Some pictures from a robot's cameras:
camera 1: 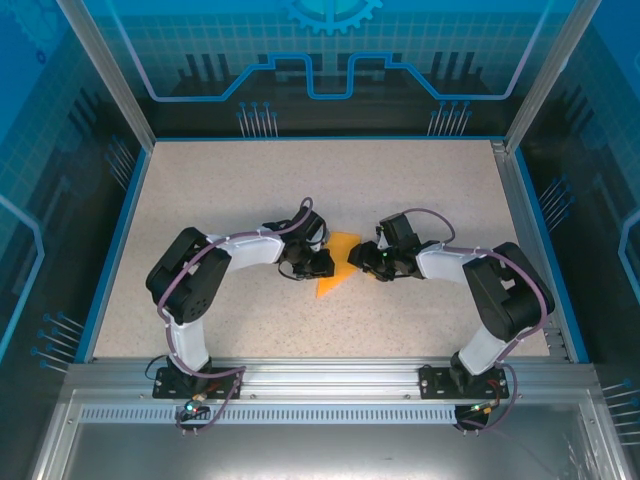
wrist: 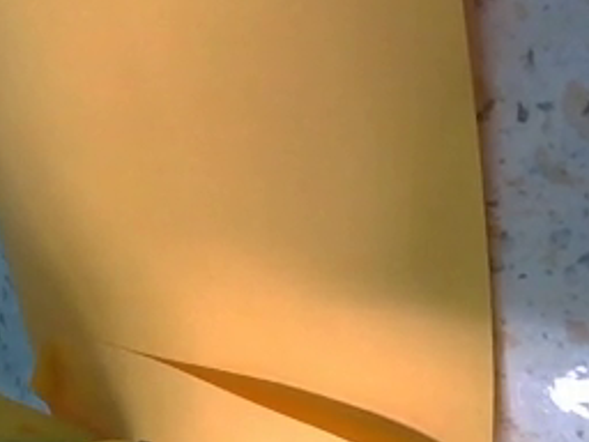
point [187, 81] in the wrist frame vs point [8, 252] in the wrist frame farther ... point [8, 252] in the wrist frame
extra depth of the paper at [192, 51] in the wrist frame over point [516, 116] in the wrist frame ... 1 inch
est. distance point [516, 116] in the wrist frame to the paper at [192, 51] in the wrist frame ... 2 inches
